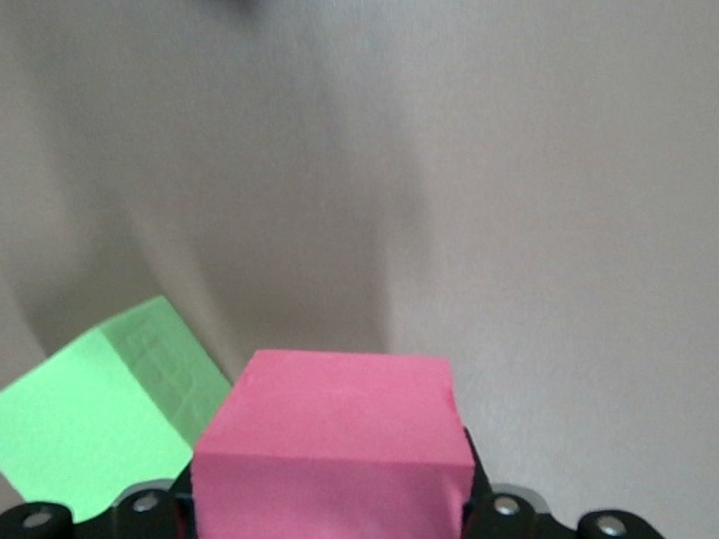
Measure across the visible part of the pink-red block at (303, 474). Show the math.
Actual size ≈ 5.8 cm
Edge pixels: (194, 474), (471, 474)
Apparent size = 471 - 194 = 277 px
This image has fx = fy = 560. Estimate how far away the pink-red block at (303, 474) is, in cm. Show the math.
Distance = focal length · actual size / apparent size = 560 · 5.8 / 277 = 11.7 cm
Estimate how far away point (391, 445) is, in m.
0.12
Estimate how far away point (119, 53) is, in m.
0.23
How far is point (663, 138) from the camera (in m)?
0.23
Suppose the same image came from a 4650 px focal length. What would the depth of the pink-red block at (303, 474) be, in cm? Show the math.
Distance = focal length · actual size / apparent size = 4650 · 5.8 / 277 = 97.4 cm
